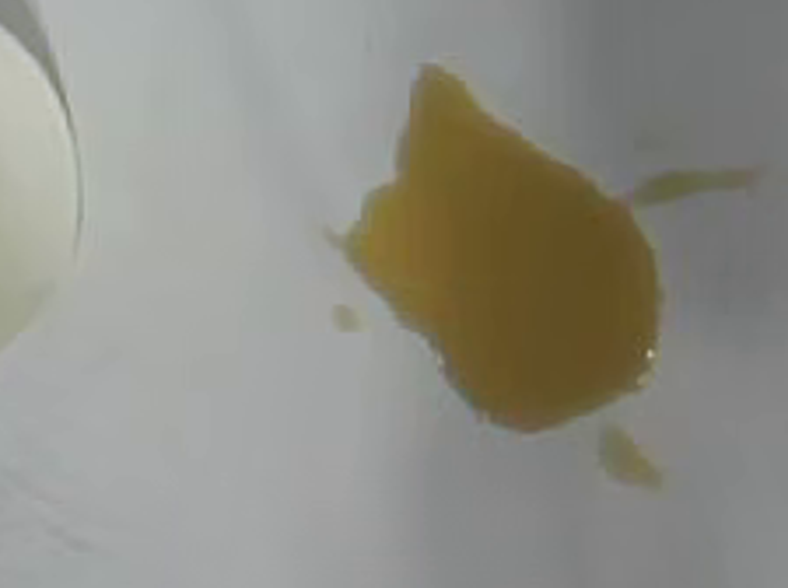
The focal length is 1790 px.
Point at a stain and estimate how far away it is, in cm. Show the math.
Pixel: (488, 243)
Opposite edges: (389, 184), (643, 377)
Size in the image = √((643 - 389)² + (377 - 184)²) = 319 px
Real size ≈ 5.2 cm
Distance from the camera = focal length · real size / size in the image = 1790 · 5.2 / 319 = 29.2 cm
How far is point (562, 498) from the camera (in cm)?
29.2
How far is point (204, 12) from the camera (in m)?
0.313
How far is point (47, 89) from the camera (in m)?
0.337
